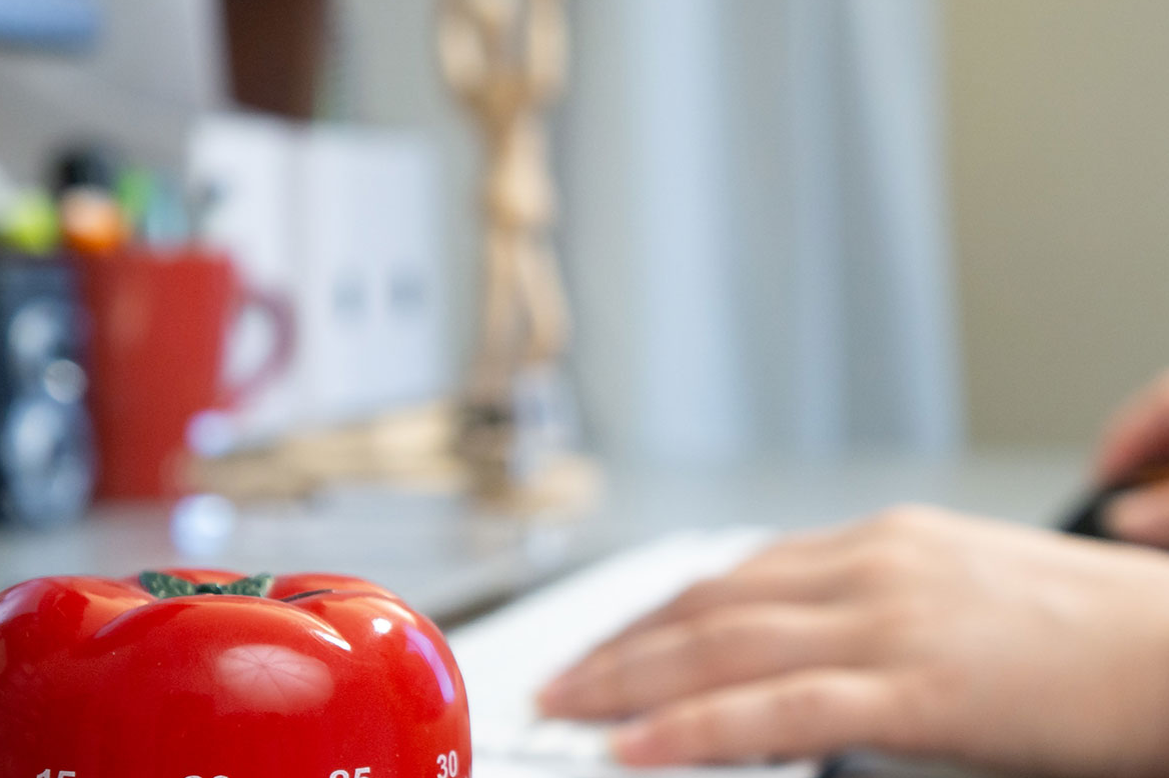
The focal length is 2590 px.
Operator: Estimate how far the white keyboard at pixel (567, 636) lies from the computer mouse at pixel (1156, 475) in the physical scene. I need it in centimetres. Answer in JSON.
Robot: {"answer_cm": 23.9}
Operator: Tell me the distance from the viewpoint to the red ceramic mug at pixel (166, 360). I need it in centimetres. Answer in JSON.
Robot: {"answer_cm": 90.9}
Operator: What distance separates the point at (120, 301) from the camera (centimetres)? Answer in JSON.
Robot: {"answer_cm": 88.3}
Operator: Please tell me the depth of the computer mouse at pixel (1156, 475) as seen from the camera. I need it in centimetres. Answer in JSON.
Robot: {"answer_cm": 81.6}
Operator: For this image, determine the depth of the white keyboard at pixel (567, 636). I need it in centimetres. Answer in JSON.
Robot: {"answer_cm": 65.7}
Operator: Please verify whether the lens is less than 50 cm from the point at (495, 393). Answer in JSON.
Robot: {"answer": false}
Operator: Check whether the distance from the camera to the point at (748, 656) is below 140 cm. Answer in JSON.
Robot: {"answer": true}
Operator: How far away does the point at (1108, 752) sit from the point where this was shot (centimetres)? Answer in JSON.
Robot: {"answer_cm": 56.2}
